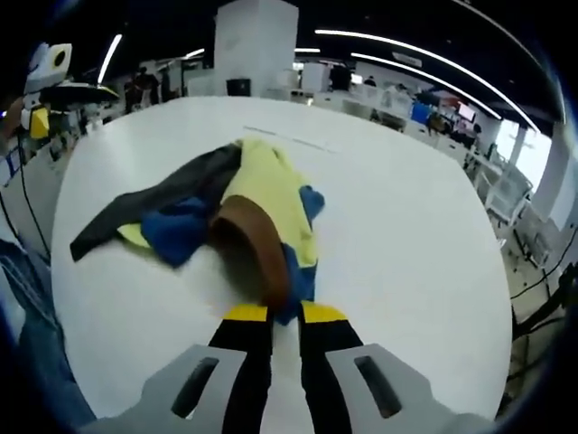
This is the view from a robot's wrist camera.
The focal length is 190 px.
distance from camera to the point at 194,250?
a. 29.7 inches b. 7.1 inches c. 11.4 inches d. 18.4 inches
b
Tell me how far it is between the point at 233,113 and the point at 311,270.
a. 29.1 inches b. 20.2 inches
a
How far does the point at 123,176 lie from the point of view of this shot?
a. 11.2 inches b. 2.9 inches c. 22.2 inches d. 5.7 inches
a
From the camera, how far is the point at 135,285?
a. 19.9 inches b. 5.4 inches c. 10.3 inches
b
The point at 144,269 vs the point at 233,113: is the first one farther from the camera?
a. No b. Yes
a
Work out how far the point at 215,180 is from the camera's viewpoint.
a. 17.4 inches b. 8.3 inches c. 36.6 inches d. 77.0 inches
b
